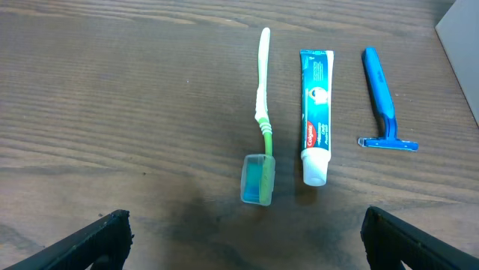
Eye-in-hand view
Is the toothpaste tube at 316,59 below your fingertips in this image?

No.

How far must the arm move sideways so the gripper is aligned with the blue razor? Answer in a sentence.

The horizontal offset in the image from the tool tip to the blue razor is 11.8 centimetres right.

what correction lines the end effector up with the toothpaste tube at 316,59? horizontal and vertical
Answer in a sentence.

Pointing the fingers straight at the toothpaste tube calls for a shift of 7.3 centimetres right and 3.5 centimetres up.

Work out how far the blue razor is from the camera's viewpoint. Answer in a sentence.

The range from the camera to the blue razor is 19.3 centimetres.

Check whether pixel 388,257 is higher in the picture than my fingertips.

No.

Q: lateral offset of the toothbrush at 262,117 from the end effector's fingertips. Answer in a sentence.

With respect to the gripper tips, the lateral displacement of the toothbrush at 262,117 is 1.9 centimetres right.

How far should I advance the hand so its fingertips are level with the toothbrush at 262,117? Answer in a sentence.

The along-axis distance from the fingertips to the toothbrush at 262,117 works out to 12.7 centimetres.

